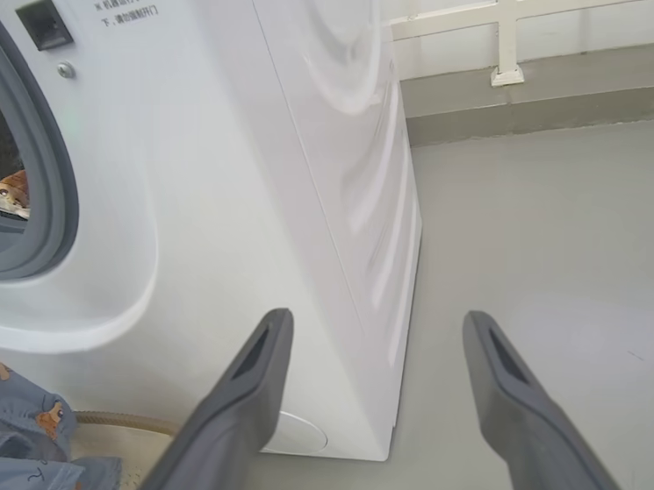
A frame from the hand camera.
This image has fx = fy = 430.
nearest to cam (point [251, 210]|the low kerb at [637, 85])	Point [251, 210]
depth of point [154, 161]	20.3cm
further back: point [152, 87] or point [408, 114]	Point [408, 114]
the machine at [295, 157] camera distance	21.8cm
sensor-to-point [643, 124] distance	62.6cm
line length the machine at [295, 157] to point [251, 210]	3.7cm
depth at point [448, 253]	55.3cm
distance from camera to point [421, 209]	63.0cm
